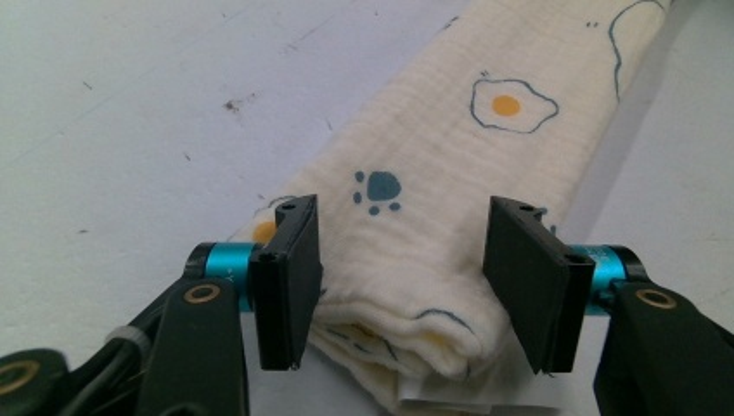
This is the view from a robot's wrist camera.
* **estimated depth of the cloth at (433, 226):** 10.2 centimeters
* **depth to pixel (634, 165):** 14.4 centimeters
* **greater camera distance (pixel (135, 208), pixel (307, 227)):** Pixel (135, 208)
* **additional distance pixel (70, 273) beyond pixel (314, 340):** 2.1 centimeters
